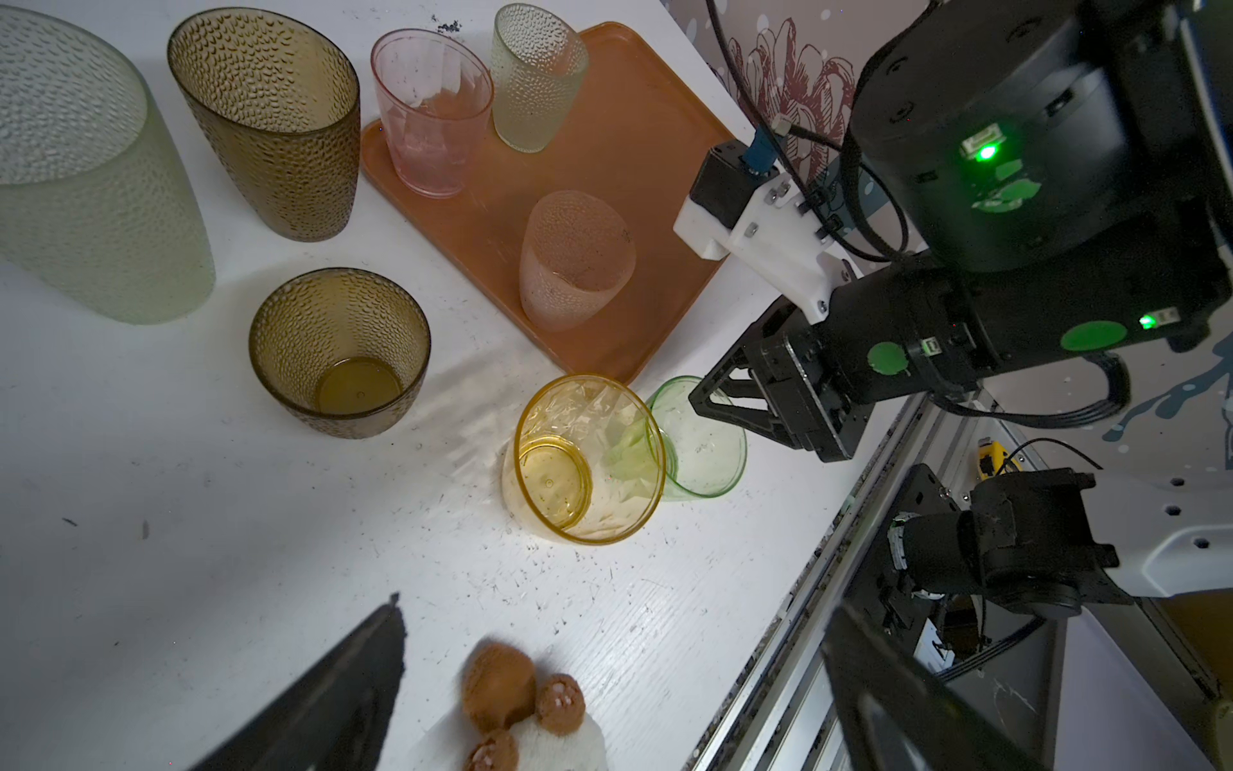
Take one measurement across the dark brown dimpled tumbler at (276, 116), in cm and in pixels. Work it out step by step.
Actual size ≈ 8.0 cm
Opposite edges: (215, 153), (354, 71)
Size in pixels = sqrt((354 - 215)^2 + (153 - 71)^2) = 161 px
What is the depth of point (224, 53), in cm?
22.5
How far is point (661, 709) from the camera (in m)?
0.28
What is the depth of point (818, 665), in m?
0.34
